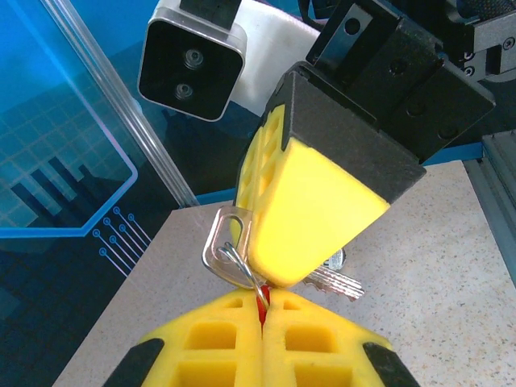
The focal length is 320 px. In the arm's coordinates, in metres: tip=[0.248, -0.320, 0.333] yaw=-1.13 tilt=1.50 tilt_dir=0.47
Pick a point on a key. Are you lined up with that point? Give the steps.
Key: pixel (337, 280)
Spot straight below the gripper: (262, 308)
Error right in the image ~ 0.023 m
Error up in the image ~ 0.011 m
Image right, in the arm's axes = (cos(yaw), sin(yaw)) = (cos(-1.13), sin(-1.13)) = (0.427, -0.904)
Image up, in the arm's axes = (-sin(yaw), cos(yaw)) = (0.904, 0.427)
Move = error right * image right + error up * image up = 0.023 * (0.427, -0.904) + 0.011 * (0.904, 0.427) = (0.020, -0.016) m
Target = tip + move = (0.248, -0.320) + (0.020, -0.016) = (0.268, -0.336) m
Length of the move = sqrt(0.020**2 + (-0.016)**2) = 0.026 m
Lined up (within 0.02 m)? 0.026 >= 0.02, so no
